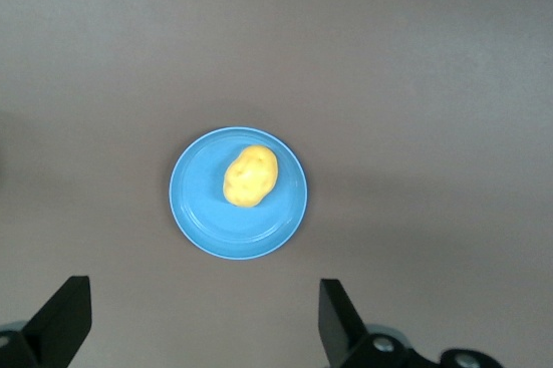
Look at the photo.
How much more forward travel do the fingers need to be level with the potato? Roughly is fine.
36 cm

For the potato, what's the left/right correction for the gripper? Roughly is fine.
4 cm right

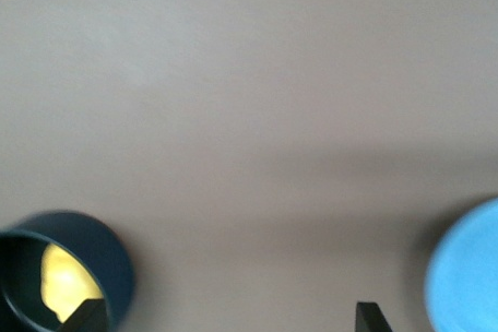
How much more forward travel do the fingers need to be level with the pot @ (105, 252)? Roughly is fine.
25 cm

For the pot @ (105, 252), what's the left/right correction for the gripper? Roughly is fine.
14 cm left

